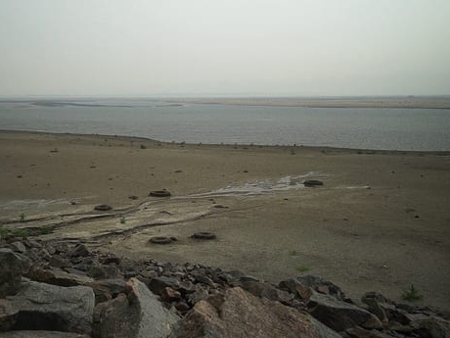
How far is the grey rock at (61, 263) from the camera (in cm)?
689.6
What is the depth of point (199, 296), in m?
5.324
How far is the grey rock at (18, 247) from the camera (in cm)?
750.2
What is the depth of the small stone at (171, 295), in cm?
523.8
